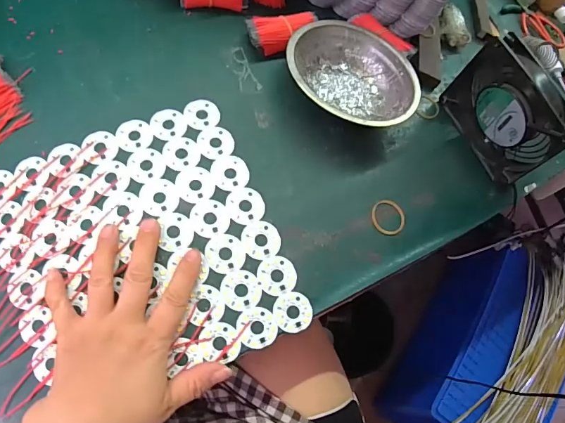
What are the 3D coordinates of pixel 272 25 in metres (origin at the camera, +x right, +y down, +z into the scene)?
(-0.004, -0.182, 0.396)

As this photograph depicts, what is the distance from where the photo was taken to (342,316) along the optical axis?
1.12 meters

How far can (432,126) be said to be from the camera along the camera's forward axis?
450 millimetres

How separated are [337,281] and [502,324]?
813 mm

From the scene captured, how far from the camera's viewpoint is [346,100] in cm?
41.4

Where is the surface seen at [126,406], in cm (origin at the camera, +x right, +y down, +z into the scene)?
(-9.6, 12.1, 23.8)

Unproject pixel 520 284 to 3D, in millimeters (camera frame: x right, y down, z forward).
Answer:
(632, 164, 1004)

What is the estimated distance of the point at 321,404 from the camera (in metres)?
0.42

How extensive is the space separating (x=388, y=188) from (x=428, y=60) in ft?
0.60

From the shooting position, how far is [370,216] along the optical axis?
377 millimetres

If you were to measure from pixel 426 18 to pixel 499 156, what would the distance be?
0.545ft

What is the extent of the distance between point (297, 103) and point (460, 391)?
771 millimetres

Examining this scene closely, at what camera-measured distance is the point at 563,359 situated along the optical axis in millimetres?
932

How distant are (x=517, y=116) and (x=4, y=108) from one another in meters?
0.48

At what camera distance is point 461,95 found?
17.41 inches

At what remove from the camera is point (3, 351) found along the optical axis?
25.9 centimetres

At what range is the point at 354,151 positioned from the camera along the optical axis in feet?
1.31
